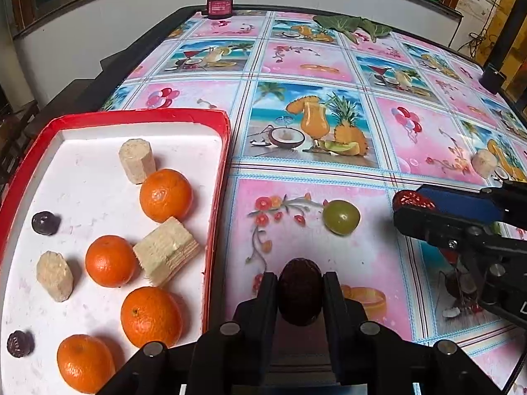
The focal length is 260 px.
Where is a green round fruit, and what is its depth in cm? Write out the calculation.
Pixel: (340, 214)
Opposite edges: (324, 209), (357, 225)
Apparent size = sqrt((357 - 324)^2 + (225 - 209)^2) = 37 px
Physical size ≈ 2.6 cm
Distance from the camera = focal length * physical size / apparent size = 260 * 2.6 / 37 = 18.3 cm
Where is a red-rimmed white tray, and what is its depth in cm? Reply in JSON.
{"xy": [83, 188], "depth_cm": 16.1}
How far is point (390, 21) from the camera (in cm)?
101.6
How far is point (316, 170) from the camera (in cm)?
21.4
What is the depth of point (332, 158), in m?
0.224
